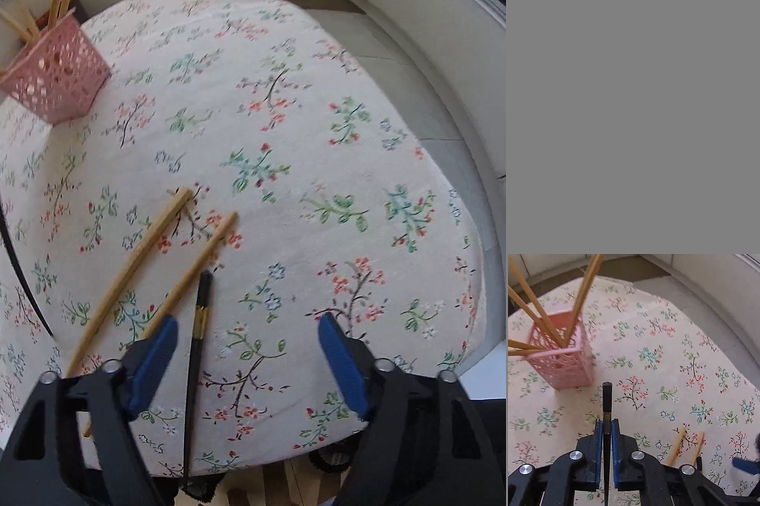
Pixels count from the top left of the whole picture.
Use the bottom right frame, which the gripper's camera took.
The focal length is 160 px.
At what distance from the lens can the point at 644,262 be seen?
1.048m

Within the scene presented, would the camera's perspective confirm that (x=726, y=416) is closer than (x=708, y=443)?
No

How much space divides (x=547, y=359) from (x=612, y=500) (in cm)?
22.3

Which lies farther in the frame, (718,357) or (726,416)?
(718,357)

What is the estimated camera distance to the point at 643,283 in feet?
2.883

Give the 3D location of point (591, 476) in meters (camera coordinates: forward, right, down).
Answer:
(0.064, -0.019, 0.045)

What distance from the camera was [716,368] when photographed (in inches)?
11.87

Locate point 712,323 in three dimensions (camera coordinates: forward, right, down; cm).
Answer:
(76.3, 43.2, -30.0)

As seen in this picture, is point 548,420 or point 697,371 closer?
point 548,420

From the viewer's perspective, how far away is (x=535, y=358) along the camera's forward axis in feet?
0.608

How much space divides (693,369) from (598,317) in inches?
9.13

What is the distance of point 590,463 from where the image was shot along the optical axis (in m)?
0.072

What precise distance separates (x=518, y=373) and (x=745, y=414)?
461mm

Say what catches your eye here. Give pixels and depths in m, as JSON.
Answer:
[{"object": "floral cloth", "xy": [660, 360], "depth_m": 0.297}, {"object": "pink perforated holder", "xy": [562, 356], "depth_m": 0.193}, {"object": "black chopstick", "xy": [607, 402], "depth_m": 0.123}]

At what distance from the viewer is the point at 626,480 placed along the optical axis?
6.6 cm

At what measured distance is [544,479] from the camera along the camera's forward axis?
57mm

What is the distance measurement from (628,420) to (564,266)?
1108 millimetres

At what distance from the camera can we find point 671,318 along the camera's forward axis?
14.02 inches
